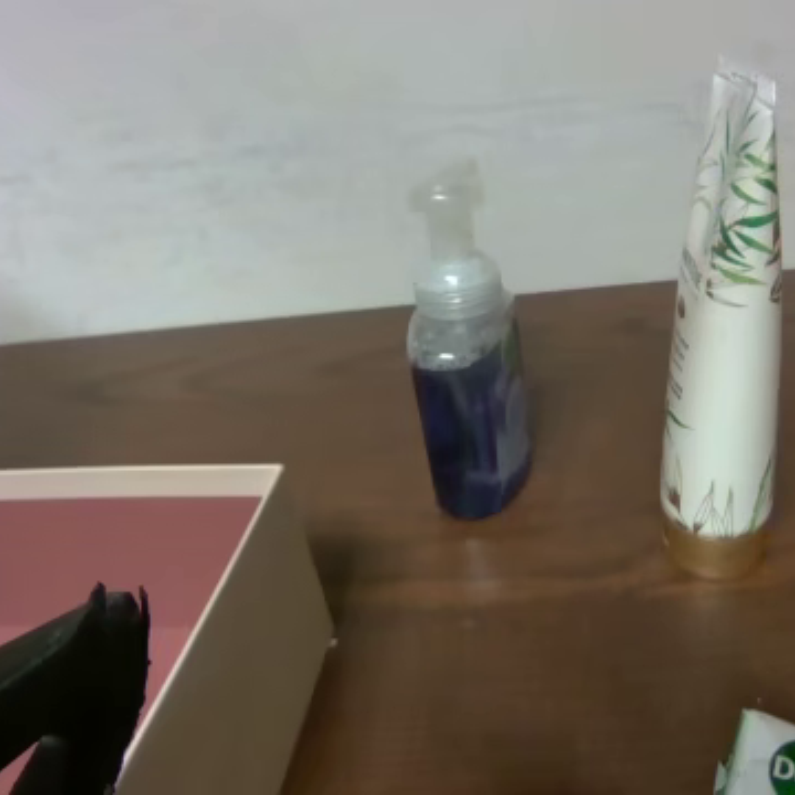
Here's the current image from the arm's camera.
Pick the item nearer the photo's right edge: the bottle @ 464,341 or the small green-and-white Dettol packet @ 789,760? the small green-and-white Dettol packet
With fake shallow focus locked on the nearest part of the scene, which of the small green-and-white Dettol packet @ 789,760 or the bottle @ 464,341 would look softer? the bottle
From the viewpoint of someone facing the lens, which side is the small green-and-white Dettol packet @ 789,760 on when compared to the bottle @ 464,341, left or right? left
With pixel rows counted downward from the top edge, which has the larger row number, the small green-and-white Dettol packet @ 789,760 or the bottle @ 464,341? the small green-and-white Dettol packet
